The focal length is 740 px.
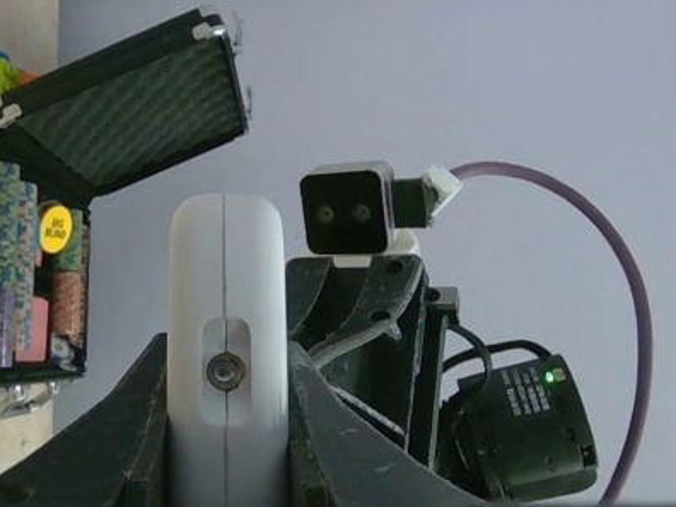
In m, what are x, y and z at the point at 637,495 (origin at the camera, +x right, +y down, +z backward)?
(0.341, 0.281, -0.905)

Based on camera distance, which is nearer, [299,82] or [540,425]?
[540,425]

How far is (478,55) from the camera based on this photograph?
94.2cm

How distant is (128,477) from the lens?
0.077 metres

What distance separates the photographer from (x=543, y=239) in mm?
927

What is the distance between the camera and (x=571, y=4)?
0.955 m

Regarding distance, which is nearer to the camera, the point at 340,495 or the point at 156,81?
the point at 340,495

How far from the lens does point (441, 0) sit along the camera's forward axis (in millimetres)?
947

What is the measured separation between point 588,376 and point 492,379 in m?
0.592

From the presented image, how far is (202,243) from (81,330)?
75.7 centimetres

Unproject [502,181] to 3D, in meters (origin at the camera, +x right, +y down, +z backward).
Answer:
(0.194, -0.086, -0.929)

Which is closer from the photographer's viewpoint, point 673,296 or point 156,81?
point 156,81

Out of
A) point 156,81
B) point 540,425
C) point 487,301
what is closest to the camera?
point 540,425

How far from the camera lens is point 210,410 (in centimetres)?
10.0

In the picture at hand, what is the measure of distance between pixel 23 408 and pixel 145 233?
0.272m

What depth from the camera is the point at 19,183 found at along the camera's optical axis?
0.612m

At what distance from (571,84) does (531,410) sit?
2.218 ft

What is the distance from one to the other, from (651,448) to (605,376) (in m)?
0.096

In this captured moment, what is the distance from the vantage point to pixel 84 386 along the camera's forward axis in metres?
0.868

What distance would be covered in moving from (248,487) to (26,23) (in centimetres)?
77.8

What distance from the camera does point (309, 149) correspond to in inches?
36.05

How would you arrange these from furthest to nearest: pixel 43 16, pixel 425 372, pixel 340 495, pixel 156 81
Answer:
pixel 43 16
pixel 156 81
pixel 425 372
pixel 340 495

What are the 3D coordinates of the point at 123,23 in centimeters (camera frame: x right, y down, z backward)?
(-27.3, -29.4, -91.2)
